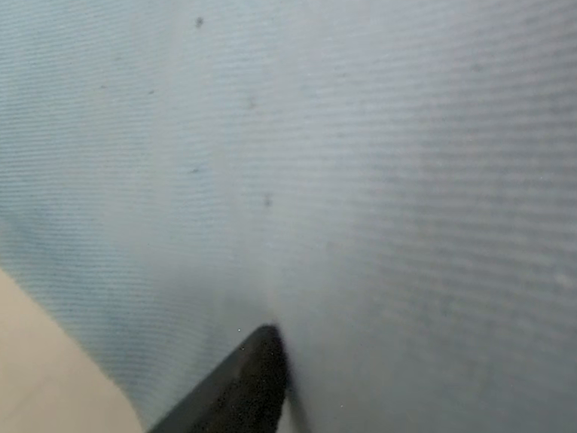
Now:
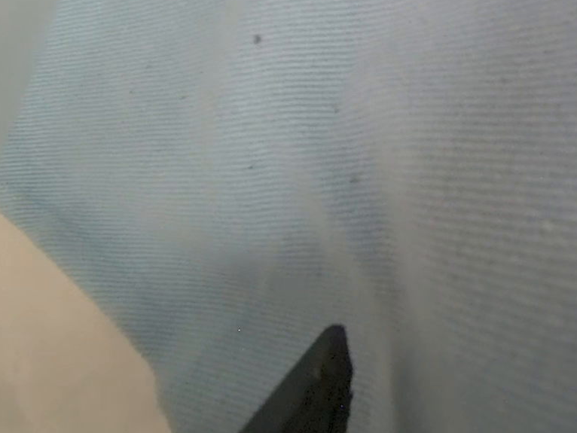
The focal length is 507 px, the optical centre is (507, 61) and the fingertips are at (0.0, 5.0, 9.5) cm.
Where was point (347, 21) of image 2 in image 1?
out of view
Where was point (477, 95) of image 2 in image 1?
[447, 91]
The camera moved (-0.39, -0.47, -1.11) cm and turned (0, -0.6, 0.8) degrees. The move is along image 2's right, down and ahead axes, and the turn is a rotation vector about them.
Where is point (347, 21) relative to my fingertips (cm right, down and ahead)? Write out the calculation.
In image 1: out of view, so can't triangulate
Depth ≈ 10.0 cm
Right of the camera = (x - centre x) × depth / focal length = (347 - 507) × 10.0 / 507 = -3.2 cm
Down from the camera = (y - centre y) × depth / focal length = (21 - 61) × 10.0 / 507 = -0.8 cm
From the fingertips = (right, down, depth) - fingertips = (-3.2, -0.8, 10.0) - (0.0, 5.0, 9.5) = (-3.2, -5.8, 0.5) cm
If I closed now, would that point be between the fingertips? no
